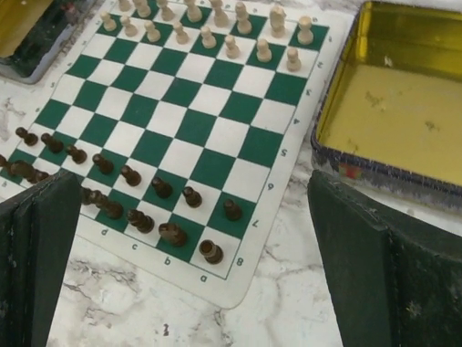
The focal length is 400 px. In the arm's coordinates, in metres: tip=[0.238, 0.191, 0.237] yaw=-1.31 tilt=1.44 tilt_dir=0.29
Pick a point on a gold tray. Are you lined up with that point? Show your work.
Gold tray: at (438, 118)
Spot straight below the gripper: (265, 291)
Error right in the picture ~ 0.175 m
Error up in the picture ~ 0.140 m
Picture right, in the arm's axes = (cos(yaw), sin(yaw)) = (cos(-1.31), sin(-1.31)) = (0.258, -0.966)
Picture up, in the arm's axes = (-sin(yaw), cos(yaw)) = (0.966, 0.258)
Move = error right * picture right + error up * picture up = 0.175 * (0.258, -0.966) + 0.140 * (0.966, 0.258) = (0.180, -0.133) m
Goal = tip + move = (0.238, 0.191) + (0.180, -0.133) = (0.418, 0.058) m
Distance to move = sqrt(0.180**2 + (-0.133)**2) = 0.224 m
Lined up (within 0.02 m)? 0.224 >= 0.02, so no
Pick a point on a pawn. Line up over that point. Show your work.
Pawn: at (130, 29)
Spot straight below the gripper: (265, 291)
Error right in the picture ~ -0.144 m
Error up in the picture ~ 0.325 m
Picture right, in the arm's axes = (cos(yaw), sin(yaw)) = (cos(-1.31), sin(-1.31)) = (0.258, -0.966)
Picture up, in the arm's axes = (-sin(yaw), cos(yaw)) = (0.966, 0.258)
Move = error right * picture right + error up * picture up = -0.144 * (0.258, -0.966) + 0.325 * (0.966, 0.258) = (0.277, 0.223) m
Goal = tip + move = (0.238, 0.191) + (0.277, 0.223) = (0.515, 0.414) m
Distance to move = sqrt(0.277**2 + 0.223**2) = 0.356 m
Already lined up (within 0.02 m)? 0.356 >= 0.02, so no
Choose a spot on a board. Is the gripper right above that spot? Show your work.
Board: at (191, 114)
Spot straight below the gripper: (265, 291)
Error right in the picture ~ -0.063 m
Error up in the picture ~ 0.186 m
Picture right, in the arm's axes = (cos(yaw), sin(yaw)) = (cos(-1.31), sin(-1.31)) = (0.258, -0.966)
Picture up, in the arm's axes = (-sin(yaw), cos(yaw)) = (0.966, 0.258)
Move = error right * picture right + error up * picture up = -0.063 * (0.258, -0.966) + 0.186 * (0.966, 0.258) = (0.163, 0.109) m
Goal = tip + move = (0.238, 0.191) + (0.163, 0.109) = (0.401, 0.300) m
Distance to move = sqrt(0.163**2 + 0.109**2) = 0.196 m
Lined up (within 0.02 m)? 0.196 >= 0.02, so no
